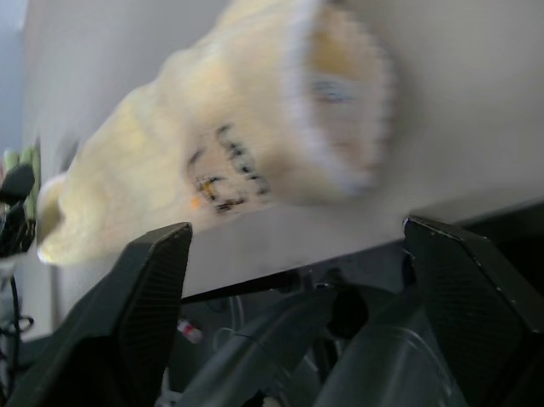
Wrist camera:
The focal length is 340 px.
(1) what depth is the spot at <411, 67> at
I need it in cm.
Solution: 10.0 centimetres.
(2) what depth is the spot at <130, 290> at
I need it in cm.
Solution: 6.3 centimetres.
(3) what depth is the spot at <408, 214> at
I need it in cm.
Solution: 10.2 centimetres.
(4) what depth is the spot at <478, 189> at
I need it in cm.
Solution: 9.2 centimetres.
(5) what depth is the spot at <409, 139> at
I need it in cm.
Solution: 10.0 centimetres.
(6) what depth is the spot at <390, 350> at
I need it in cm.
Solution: 33.1 centimetres.
